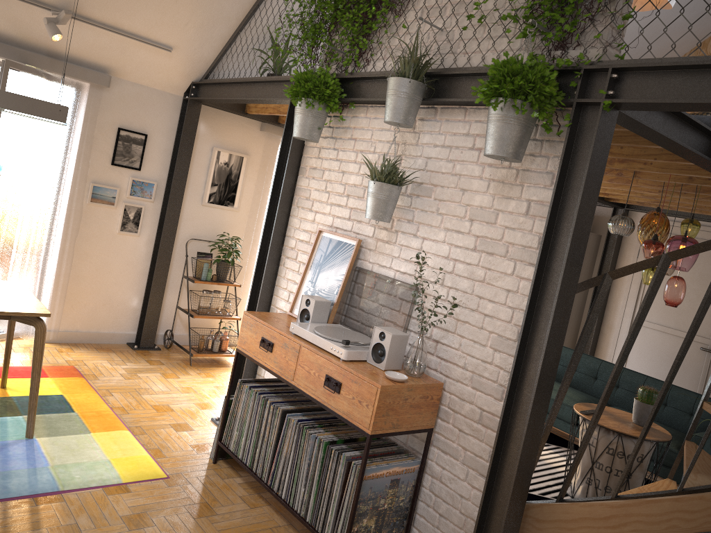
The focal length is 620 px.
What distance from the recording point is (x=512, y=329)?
281 centimetres

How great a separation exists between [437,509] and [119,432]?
2075 millimetres

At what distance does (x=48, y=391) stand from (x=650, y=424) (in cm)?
378

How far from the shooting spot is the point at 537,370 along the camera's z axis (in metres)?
2.64

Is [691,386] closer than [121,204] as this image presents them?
No

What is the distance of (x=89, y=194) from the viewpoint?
532 centimetres

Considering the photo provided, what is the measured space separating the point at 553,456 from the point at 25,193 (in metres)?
4.87

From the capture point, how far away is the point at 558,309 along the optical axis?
257cm

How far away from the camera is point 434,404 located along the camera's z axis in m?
3.01

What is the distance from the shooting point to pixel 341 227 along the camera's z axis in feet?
12.6

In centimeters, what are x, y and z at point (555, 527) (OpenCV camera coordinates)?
(86, 124, 265)

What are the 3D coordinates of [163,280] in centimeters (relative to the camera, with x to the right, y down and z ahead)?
(-179, 37, 573)

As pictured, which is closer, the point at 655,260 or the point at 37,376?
the point at 655,260

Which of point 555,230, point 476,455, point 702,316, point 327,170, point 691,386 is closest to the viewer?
point 702,316

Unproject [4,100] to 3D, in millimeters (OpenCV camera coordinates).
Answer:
(-1984, -792, 3478)

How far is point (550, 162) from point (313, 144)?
6.07ft

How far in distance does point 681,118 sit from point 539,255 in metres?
1.15

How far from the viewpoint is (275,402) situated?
11.2 ft

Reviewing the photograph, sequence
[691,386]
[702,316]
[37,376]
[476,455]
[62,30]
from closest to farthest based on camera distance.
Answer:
[702,316]
[476,455]
[37,376]
[62,30]
[691,386]

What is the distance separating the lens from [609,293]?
738 cm

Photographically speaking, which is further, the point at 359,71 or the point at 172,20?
the point at 172,20

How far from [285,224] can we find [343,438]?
1.69 meters

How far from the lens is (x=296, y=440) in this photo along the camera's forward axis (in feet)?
10.5
